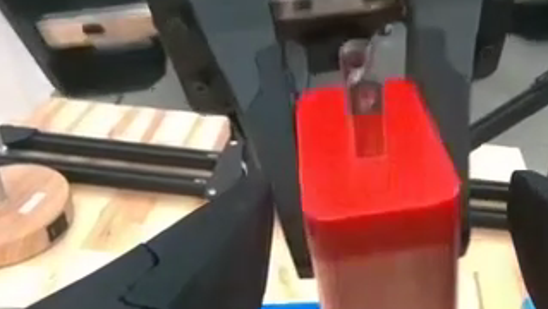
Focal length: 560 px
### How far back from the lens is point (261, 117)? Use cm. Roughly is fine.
13

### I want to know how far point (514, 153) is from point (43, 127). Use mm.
687

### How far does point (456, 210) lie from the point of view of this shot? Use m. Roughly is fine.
0.09

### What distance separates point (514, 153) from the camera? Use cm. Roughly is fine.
80

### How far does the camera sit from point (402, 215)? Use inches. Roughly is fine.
4

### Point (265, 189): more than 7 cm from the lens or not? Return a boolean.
True

